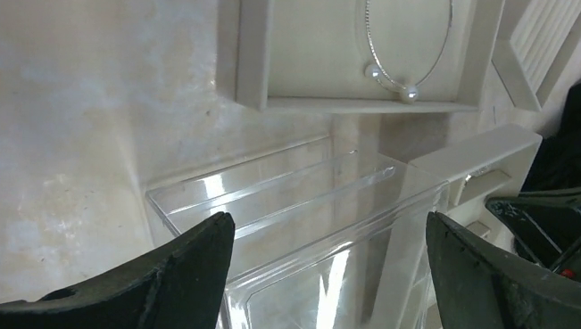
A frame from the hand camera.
Question: What's the difference between how far pixel (286,138) is and how far pixel (443,308) is from the camera in mm?
Answer: 143

Question: Say how far pixel (254,248) is from pixel (443,308). [mm]
Answer: 174

Question: Can you see whether pixel (83,213) or pixel (254,248) is farther from the camera?
Answer: pixel (254,248)

